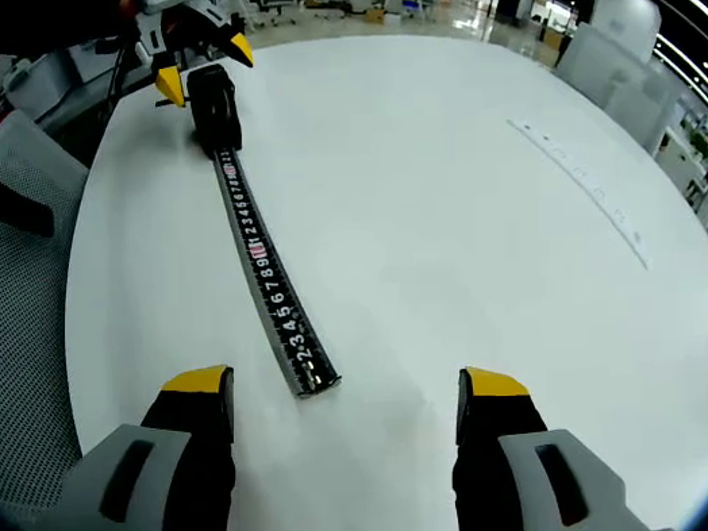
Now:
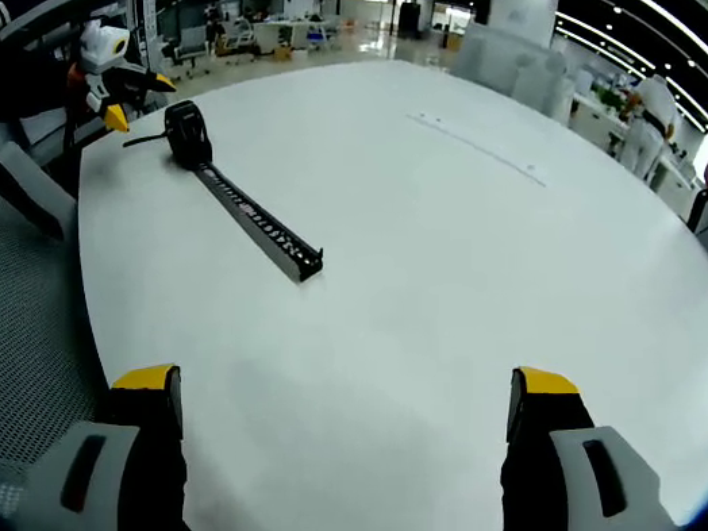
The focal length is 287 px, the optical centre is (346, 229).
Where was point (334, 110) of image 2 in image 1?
[414, 98]
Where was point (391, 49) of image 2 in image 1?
[486, 31]
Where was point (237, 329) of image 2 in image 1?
hidden
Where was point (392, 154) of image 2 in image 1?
[478, 185]
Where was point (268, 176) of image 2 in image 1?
[300, 189]
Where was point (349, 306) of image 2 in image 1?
[349, 434]
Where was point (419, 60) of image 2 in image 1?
[513, 47]
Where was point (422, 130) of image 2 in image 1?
[520, 152]
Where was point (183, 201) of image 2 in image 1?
[186, 206]
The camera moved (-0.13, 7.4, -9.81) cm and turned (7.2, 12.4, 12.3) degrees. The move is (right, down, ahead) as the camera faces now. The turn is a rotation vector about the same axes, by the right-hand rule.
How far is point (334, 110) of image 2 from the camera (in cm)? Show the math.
Match in image 1: (414, 98)
Lens distortion: too large to triangulate
Estimated depth ≈ 48.4 cm
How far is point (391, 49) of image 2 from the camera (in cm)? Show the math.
Match in image 1: (486, 31)
Lens distortion: too large to triangulate
Estimated depth ≈ 425.8 cm
